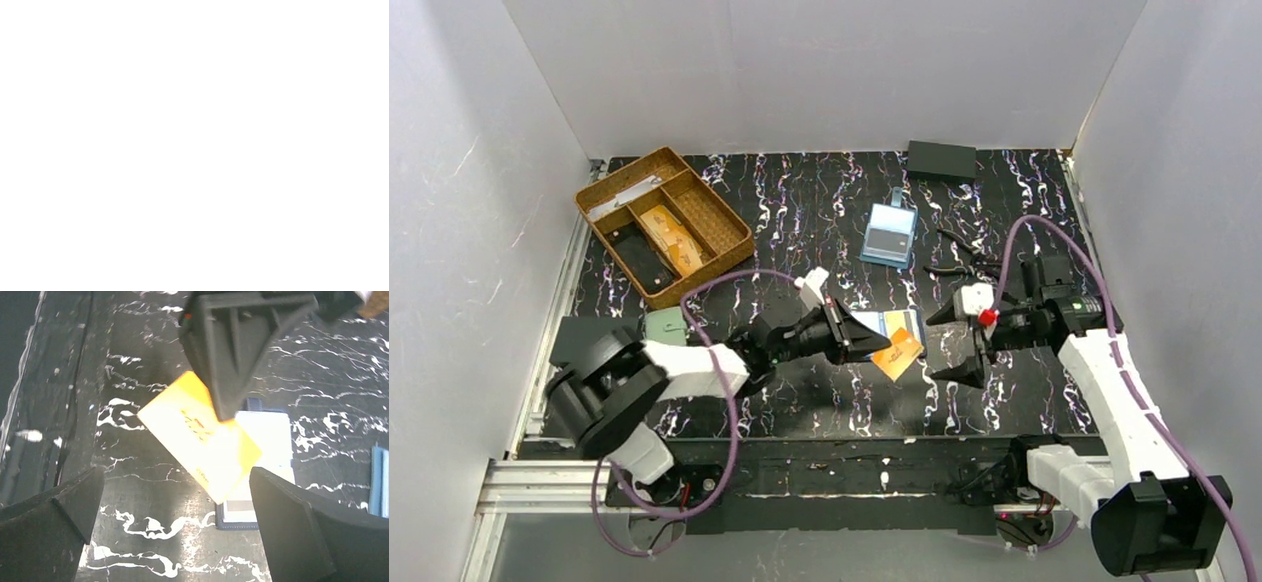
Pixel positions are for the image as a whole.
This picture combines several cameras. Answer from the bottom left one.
how far ahead of the gripper tips is the card seen at (196, 436) along its axis
Give it in cm. No need to be exact. Use a full sentence.
Answer: In the gripper's forward direction, the gap from the tips to the card seen at (196, 436) measures 4 cm.
Is the gripper lined up with the card seen at (196, 436) to within 4 cm?
Answer: Yes
